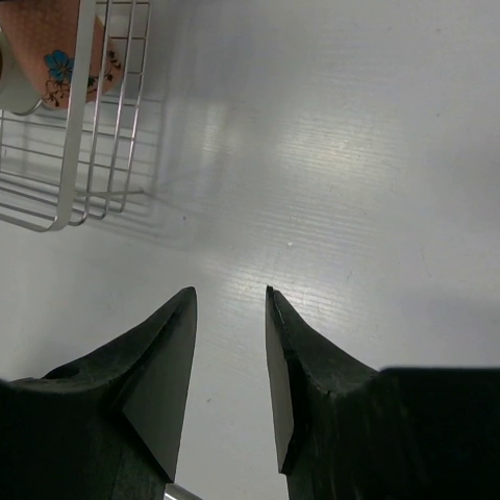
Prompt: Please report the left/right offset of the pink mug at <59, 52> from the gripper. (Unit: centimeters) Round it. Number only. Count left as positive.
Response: 14

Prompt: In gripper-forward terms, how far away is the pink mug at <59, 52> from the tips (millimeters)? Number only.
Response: 239

